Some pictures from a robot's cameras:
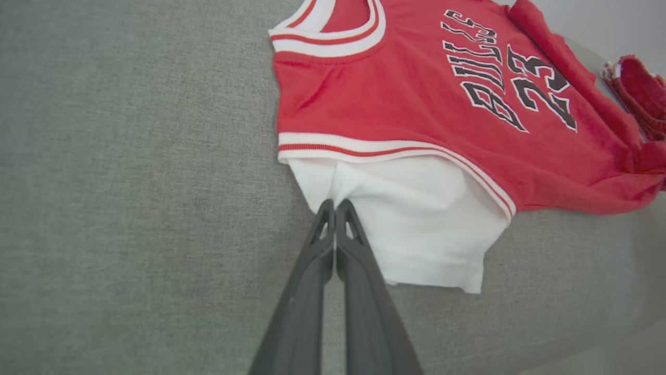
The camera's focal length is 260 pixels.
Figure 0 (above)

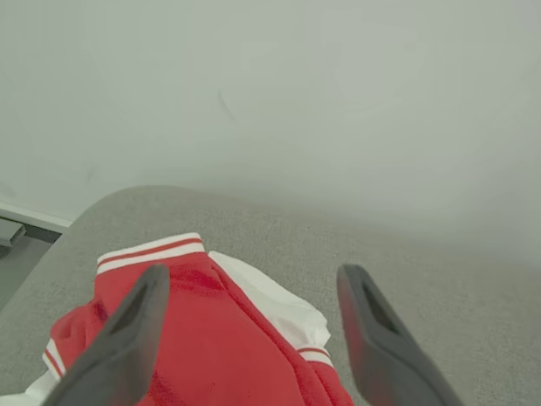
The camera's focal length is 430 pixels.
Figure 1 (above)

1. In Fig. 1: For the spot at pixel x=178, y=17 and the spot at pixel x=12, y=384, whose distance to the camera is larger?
the spot at pixel x=178, y=17
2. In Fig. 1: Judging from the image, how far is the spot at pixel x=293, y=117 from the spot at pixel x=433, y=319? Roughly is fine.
275 millimetres
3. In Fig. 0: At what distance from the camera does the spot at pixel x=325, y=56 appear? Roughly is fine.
158 millimetres
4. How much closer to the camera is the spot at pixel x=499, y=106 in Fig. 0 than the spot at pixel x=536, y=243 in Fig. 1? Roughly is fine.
345 millimetres
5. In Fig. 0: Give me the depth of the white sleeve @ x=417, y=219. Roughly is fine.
137 millimetres
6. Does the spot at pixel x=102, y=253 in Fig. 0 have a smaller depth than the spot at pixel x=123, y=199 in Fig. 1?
yes
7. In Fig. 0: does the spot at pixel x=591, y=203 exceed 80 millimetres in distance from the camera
yes
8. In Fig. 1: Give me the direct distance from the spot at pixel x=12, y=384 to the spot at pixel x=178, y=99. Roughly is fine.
360 millimetres
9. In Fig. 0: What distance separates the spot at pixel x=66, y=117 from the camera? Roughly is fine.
110 millimetres
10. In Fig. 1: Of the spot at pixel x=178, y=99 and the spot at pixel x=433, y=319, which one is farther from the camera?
the spot at pixel x=178, y=99
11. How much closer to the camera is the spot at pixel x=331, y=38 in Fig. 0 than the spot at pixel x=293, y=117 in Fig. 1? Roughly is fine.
339 millimetres
